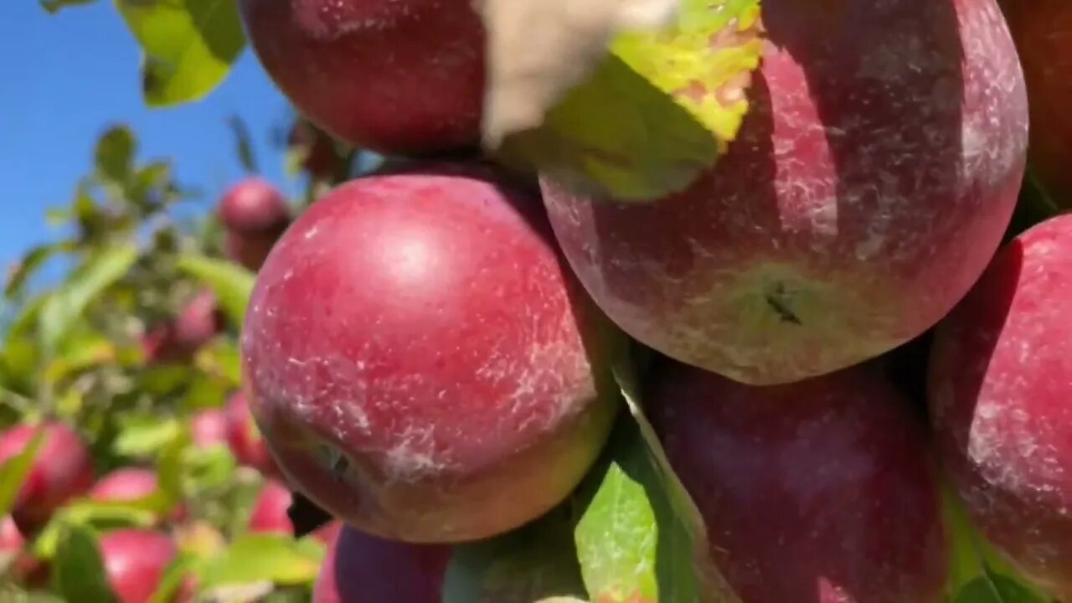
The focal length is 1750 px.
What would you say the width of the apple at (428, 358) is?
approximately 7.2 centimetres

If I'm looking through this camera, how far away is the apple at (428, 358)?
approximately 32.1 centimetres

